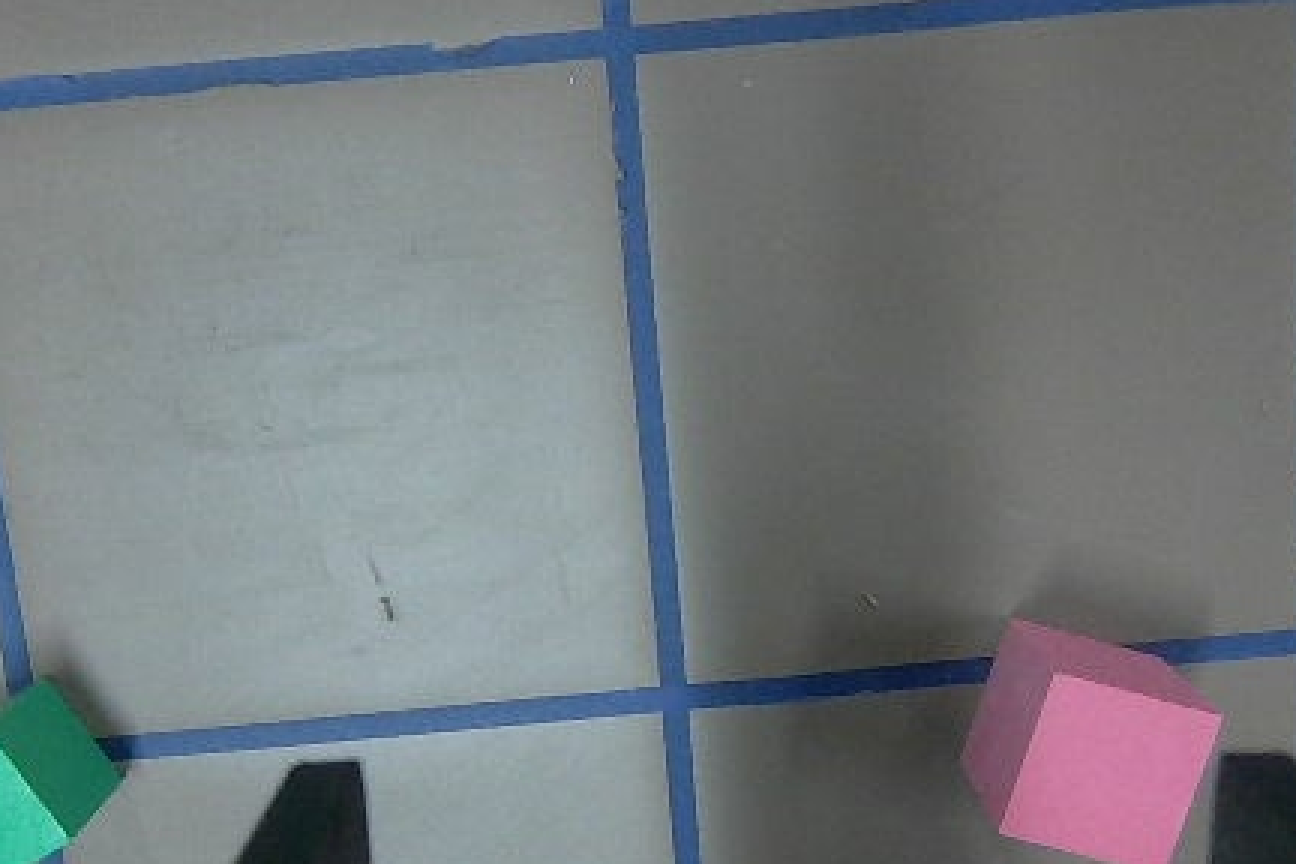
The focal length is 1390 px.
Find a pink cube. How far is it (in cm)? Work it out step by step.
Position in the image: (1093, 745)
Endpoints: (1056, 847), (1122, 648)
Size in pixels = sqrt((1122 - 1056)**2 + (847 - 648)**2) = 210 px
Actual size ~ 7.5 cm
Depth = focal length * actual size / size in pixels = 1390 * 7.5 / 210 = 49.6 cm
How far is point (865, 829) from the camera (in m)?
0.528
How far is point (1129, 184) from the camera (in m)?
0.490
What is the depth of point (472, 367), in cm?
50.0
